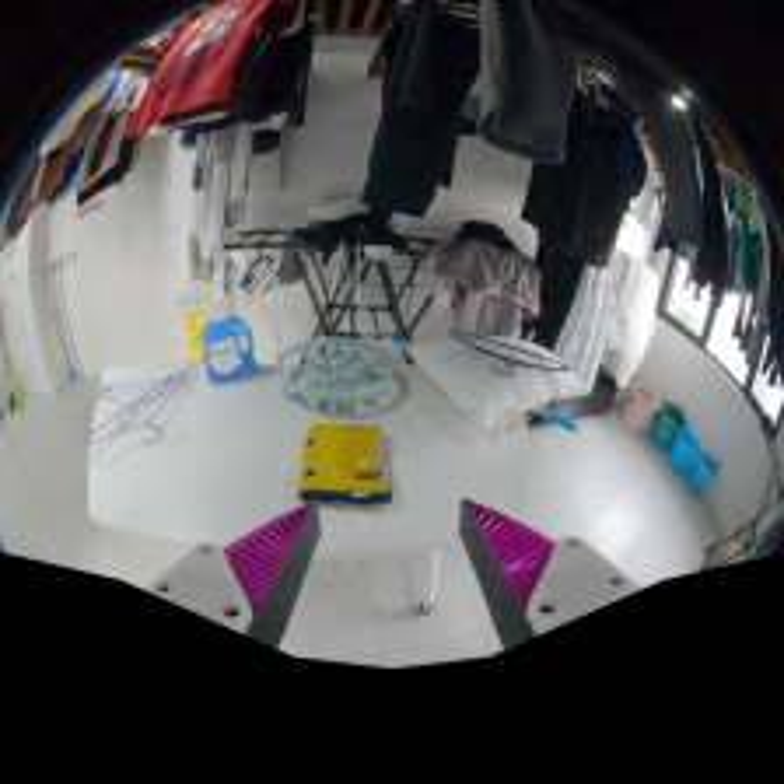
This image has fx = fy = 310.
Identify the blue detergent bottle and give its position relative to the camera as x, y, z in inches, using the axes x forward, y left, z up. (28.7, 17.1, 4.8)
